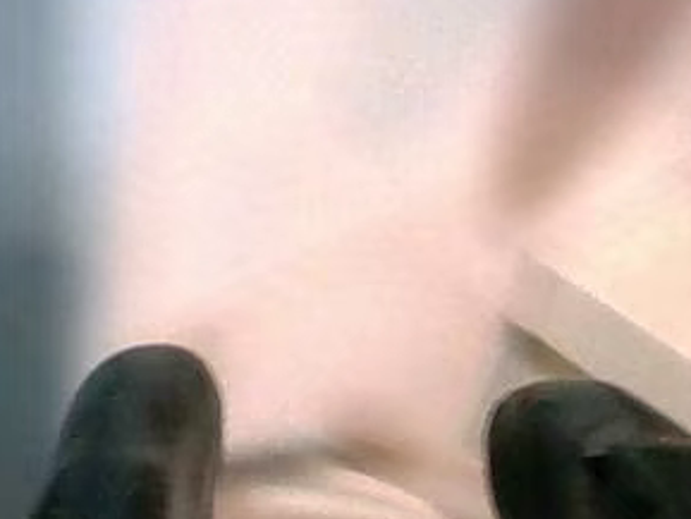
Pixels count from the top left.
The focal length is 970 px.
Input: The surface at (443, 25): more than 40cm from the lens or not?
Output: No
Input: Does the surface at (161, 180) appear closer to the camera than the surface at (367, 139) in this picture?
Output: Yes
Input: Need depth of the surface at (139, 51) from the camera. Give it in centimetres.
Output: It's about 18.2cm away.
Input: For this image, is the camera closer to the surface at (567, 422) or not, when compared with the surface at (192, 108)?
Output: Yes
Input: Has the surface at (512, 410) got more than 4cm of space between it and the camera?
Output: Yes
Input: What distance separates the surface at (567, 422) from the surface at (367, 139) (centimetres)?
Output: Looks like 16.5cm.
